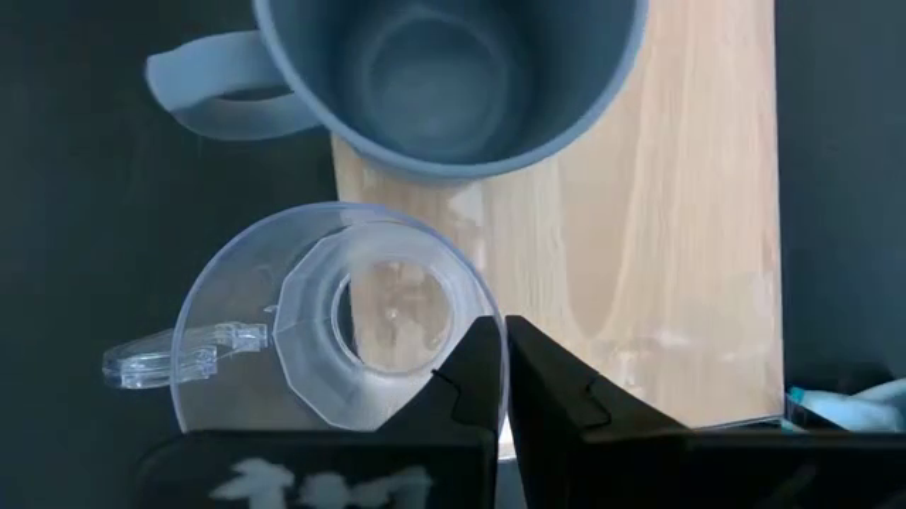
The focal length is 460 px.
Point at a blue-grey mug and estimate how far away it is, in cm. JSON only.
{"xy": [457, 85], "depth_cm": 19.0}
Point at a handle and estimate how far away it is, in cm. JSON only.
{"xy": [218, 65], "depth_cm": 10.8}
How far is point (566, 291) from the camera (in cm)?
20.6
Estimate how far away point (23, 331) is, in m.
0.219
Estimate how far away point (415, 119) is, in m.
0.189
